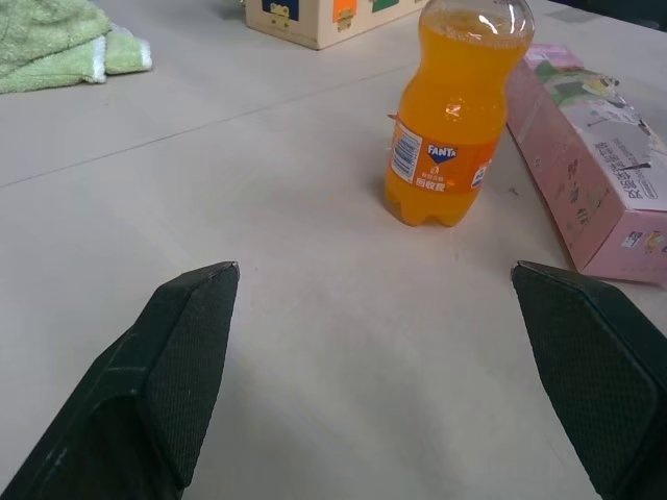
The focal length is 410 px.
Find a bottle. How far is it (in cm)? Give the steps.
Location: (452, 109)
Edges: (402, 96), (504, 122)
Size in pixels = √((504 − 402)² + (122 − 96)²) = 105 px
Physical size ≈ 5.2 cm
Distance from the camera = focal length × physical size ÷ size in pixels = 410 × 5.2 ÷ 105 = 20.3 cm
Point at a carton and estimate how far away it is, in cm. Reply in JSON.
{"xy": [596, 158], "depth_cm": 21.2}
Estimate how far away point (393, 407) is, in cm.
16.1
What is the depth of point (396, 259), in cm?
22.2
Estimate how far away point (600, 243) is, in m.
0.200
